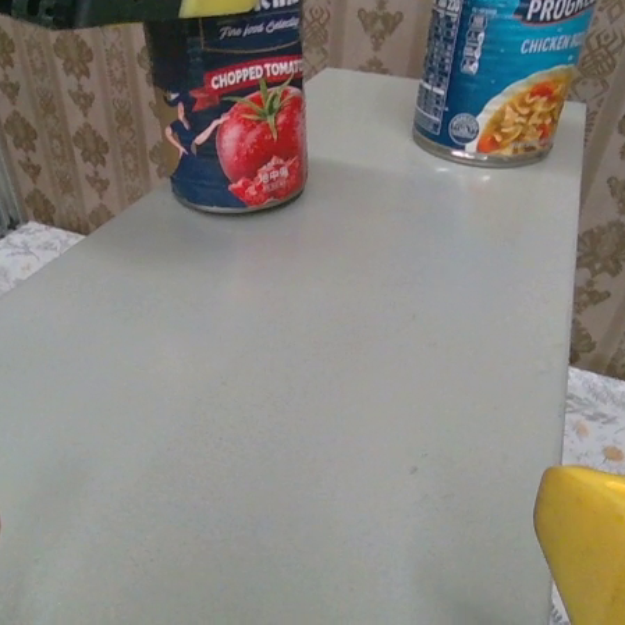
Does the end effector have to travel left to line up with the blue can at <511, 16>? no
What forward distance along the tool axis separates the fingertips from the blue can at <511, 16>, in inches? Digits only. 9.0
